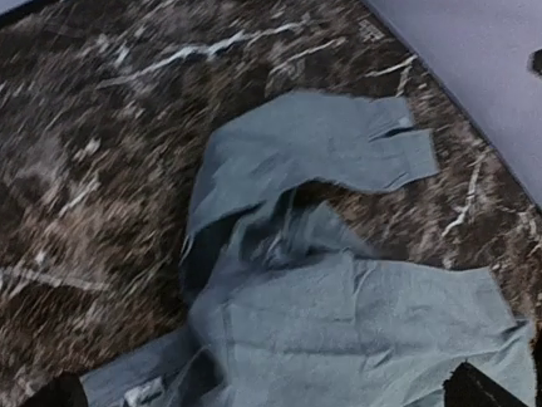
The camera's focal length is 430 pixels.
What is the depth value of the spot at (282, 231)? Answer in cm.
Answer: 36.3 centimetres
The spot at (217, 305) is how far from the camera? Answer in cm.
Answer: 28.3 centimetres
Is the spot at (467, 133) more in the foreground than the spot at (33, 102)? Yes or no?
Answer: no
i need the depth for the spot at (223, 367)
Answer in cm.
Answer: 26.6 centimetres
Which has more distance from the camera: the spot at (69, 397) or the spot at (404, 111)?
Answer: the spot at (404, 111)
